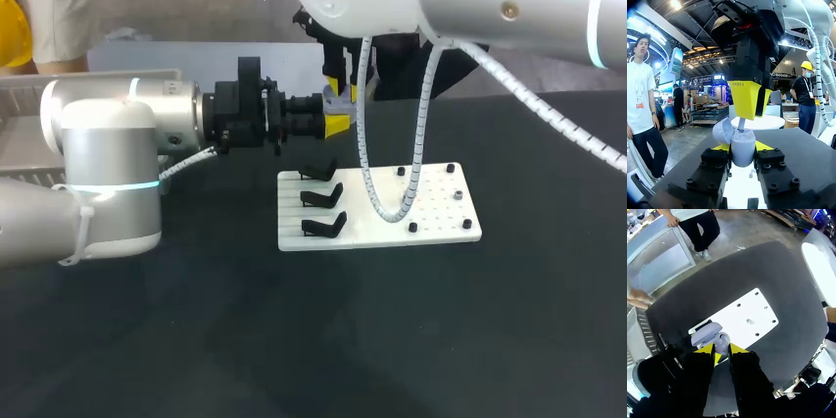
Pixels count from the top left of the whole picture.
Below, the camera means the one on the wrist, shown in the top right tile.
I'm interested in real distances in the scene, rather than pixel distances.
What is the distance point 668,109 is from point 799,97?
3.21 meters

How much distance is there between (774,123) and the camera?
2.764 feet

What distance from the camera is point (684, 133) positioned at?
2245 millimetres

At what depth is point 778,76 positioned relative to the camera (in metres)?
4.43

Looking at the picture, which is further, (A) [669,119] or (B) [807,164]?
(A) [669,119]

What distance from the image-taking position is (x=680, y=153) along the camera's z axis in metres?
1.29

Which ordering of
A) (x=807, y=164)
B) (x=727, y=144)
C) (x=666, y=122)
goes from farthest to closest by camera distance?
(x=666, y=122)
(x=807, y=164)
(x=727, y=144)

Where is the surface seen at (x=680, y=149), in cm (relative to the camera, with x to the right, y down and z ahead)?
(-100.7, 83.8, 142.2)

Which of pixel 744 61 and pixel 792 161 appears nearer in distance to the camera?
pixel 744 61

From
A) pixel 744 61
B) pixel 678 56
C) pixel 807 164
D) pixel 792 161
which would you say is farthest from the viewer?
pixel 678 56

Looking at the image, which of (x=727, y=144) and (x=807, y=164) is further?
(x=807, y=164)

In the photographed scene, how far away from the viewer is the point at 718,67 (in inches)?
217.83

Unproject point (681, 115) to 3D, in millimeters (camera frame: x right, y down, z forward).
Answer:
(-1688, 357, 2747)

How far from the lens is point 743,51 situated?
7.2cm

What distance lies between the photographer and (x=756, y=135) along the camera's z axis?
540 millimetres

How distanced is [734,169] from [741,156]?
208 mm

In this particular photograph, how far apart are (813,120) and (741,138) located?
1.44 meters

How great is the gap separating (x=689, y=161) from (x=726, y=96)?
4.88 m

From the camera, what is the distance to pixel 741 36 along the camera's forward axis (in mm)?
73

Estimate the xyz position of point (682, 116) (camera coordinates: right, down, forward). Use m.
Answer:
(-1.686, 0.374, 2.772)

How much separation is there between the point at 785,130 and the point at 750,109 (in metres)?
0.63

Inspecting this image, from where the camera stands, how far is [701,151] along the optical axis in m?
0.36

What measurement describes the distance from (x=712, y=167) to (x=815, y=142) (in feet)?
1.72
